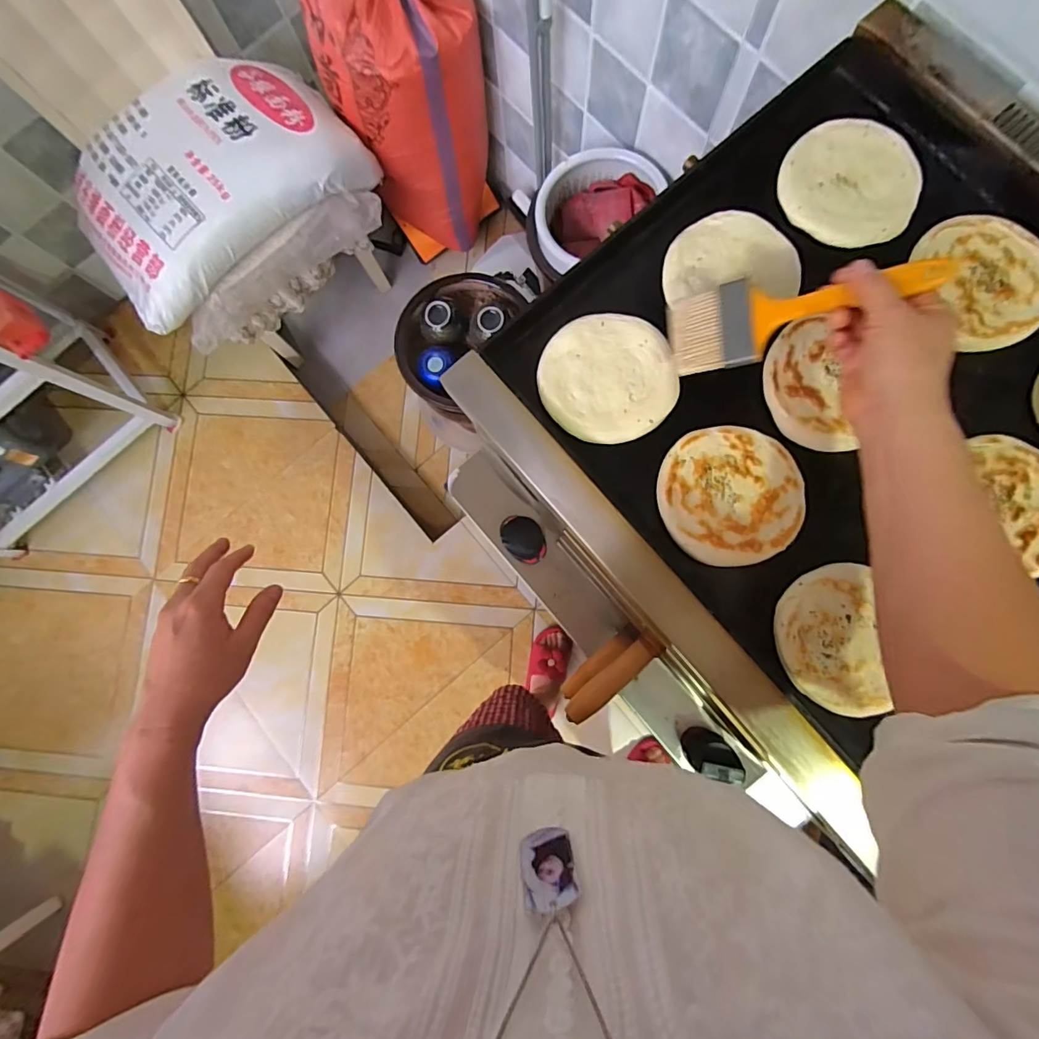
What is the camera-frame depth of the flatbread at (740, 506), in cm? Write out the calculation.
Opposite edges: (656, 496), (805, 496)
Real size parallel to the image plane: about 13.7 cm
Size in the image = 805 - 656 = 149 px
Focal length: about 480 px
Depth = focal length * real size / size in the image = 480 * 13.7 / 149 = 44.1 cm
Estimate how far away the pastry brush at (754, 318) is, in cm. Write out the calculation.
Opposite edges: (667, 338), (957, 272)
Real size parallel to the image plane: about 23.5 cm
Size in the image = sqrt((957 - 667)^2 + (338 - 272)^2) = 297 px
Depth = focal length * real size / size in the image = 480 * 23.5 / 297 = 38.0 cm
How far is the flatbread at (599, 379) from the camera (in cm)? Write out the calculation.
Opposite edges: (535, 379), (679, 379)
Real size parallel to the image plane: about 13.9 cm
Size in the image = 679 - 535 = 144 px
Depth = focal length * real size / size in the image = 480 * 13.9 / 144 = 46.3 cm
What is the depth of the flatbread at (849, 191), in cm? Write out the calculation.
Opposite edges: (776, 182), (923, 182)
Real size parallel to the image plane: about 14.4 cm
Size in the image = 923 - 776 = 147 px
Depth = focal length * real size / size in the image = 480 * 14.4 / 147 = 47.0 cm
